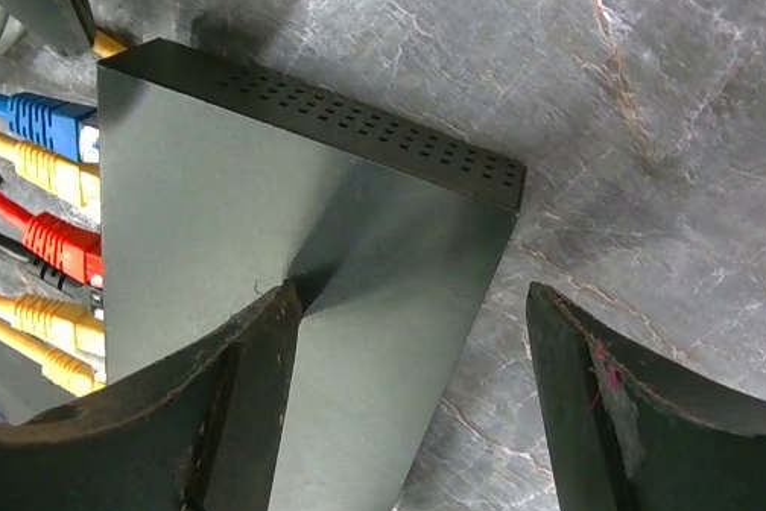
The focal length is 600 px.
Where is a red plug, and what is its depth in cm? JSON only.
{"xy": [66, 245], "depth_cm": 17.5}
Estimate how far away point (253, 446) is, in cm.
10.9
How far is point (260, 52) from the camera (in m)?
0.153
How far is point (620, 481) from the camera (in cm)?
8.4
